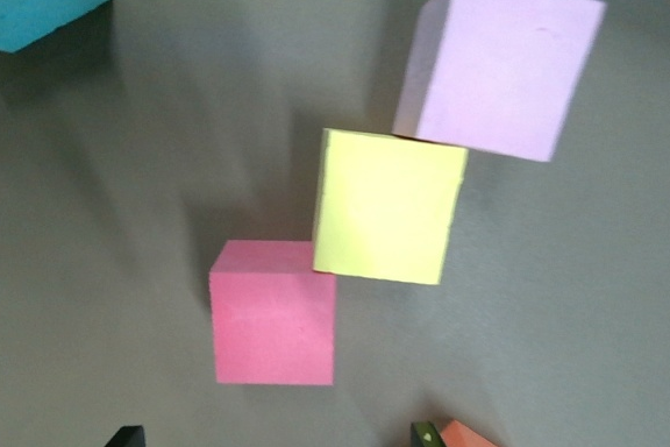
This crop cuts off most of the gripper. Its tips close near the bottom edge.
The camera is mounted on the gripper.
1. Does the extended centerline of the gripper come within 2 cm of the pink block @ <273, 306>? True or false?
false
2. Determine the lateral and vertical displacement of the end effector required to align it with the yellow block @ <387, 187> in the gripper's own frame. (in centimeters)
right: 4.6 / up: 8.9
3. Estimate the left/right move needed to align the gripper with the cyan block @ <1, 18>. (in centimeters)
left: 11.6
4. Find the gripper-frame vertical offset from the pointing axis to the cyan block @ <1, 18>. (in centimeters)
up: 15.9
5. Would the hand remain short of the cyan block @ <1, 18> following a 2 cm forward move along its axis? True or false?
true
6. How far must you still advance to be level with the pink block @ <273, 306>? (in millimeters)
53
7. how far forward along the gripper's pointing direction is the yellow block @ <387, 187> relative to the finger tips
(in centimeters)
4.2
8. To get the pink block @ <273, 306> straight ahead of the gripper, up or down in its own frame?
up
